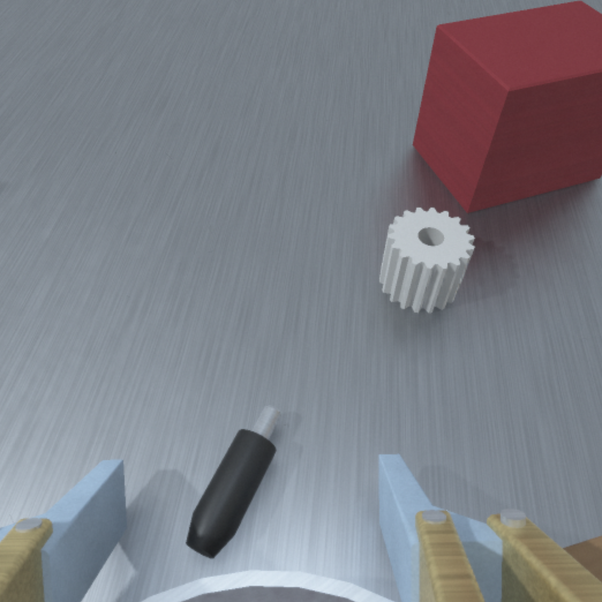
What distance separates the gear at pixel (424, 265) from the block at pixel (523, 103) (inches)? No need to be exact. 3
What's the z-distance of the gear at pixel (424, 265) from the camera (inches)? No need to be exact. 7
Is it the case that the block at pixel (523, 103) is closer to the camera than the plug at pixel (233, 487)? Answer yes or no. no
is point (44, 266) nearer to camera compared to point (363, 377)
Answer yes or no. no
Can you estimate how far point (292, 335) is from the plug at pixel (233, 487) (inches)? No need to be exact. 2
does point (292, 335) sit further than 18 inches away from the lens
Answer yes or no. no
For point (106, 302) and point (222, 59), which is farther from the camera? point (222, 59)
